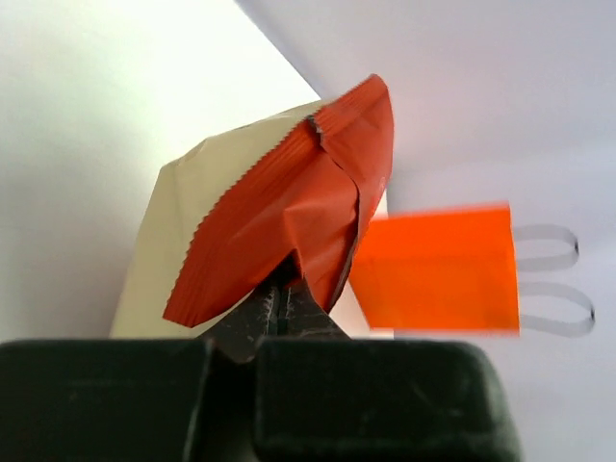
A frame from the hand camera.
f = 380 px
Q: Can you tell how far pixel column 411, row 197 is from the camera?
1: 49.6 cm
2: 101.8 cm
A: 2
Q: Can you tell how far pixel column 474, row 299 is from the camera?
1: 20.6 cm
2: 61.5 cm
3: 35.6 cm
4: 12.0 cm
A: 2
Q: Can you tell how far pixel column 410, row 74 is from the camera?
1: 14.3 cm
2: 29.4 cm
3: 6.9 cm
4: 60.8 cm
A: 4
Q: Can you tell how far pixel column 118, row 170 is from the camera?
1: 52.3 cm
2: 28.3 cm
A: 2
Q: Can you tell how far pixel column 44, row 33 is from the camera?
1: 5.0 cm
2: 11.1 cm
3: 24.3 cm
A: 3
